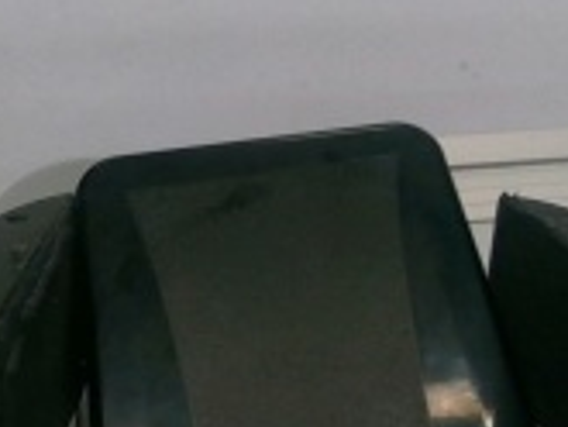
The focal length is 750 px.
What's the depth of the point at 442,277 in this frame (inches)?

It's 3.5 in away.

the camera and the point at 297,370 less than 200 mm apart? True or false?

true

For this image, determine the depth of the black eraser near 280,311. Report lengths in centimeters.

That's 8.4 cm.

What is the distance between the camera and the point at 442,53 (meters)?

It's 0.165 m away.

